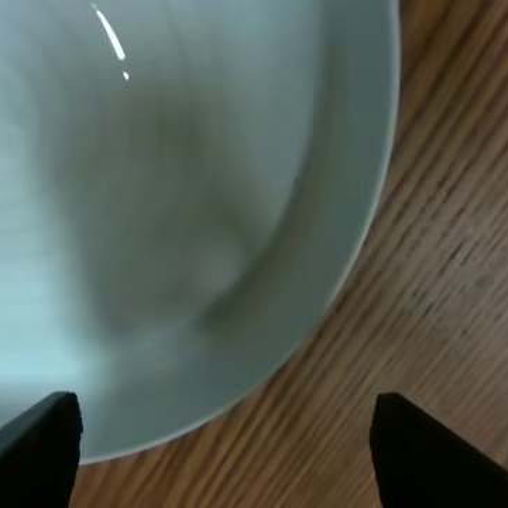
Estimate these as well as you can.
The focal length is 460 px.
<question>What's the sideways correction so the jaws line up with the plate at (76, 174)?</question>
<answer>The TCP must translate sideways to align with the plate at (76, 174), by 3.7 centimetres to the left.</answer>
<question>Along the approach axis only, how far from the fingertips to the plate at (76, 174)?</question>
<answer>Only counting the approach direction, the plate at (76, 174) is forward of the fingertip plane by 4.3 centimetres.</answer>
